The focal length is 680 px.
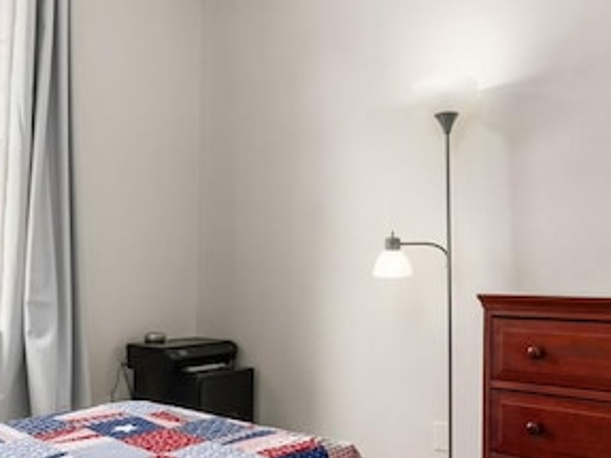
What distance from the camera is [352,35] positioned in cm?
324

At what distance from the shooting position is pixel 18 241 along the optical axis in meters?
3.08

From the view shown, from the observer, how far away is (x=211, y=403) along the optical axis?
3197 mm

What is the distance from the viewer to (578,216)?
7.91ft

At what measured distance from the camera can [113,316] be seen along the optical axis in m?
3.49

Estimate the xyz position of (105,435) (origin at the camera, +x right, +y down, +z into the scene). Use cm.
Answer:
(-58, 61, 201)

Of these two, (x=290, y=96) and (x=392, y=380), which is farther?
(x=290, y=96)

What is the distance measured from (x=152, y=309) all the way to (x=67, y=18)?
56.3 inches

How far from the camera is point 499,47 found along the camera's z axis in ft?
8.87

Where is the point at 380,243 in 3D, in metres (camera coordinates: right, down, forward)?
(0.34, 0.07, 3.05)

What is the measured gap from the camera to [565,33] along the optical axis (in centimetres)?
251

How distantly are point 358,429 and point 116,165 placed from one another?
1773mm

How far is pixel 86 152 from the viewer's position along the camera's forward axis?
3.44 meters

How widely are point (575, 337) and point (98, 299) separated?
2.36 m

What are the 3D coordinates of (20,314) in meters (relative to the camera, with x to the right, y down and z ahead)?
(-1.22, 0.38, 3.06)

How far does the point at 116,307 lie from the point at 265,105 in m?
1.27

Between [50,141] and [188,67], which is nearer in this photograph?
[50,141]

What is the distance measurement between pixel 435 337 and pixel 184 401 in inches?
49.0

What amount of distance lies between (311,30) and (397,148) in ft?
2.63

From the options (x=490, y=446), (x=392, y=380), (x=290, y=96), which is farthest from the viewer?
(x=290, y=96)

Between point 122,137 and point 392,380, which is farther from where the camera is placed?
point 122,137

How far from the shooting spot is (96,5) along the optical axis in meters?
3.53

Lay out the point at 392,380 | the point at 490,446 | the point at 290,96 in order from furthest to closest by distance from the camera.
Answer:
the point at 290,96
the point at 392,380
the point at 490,446
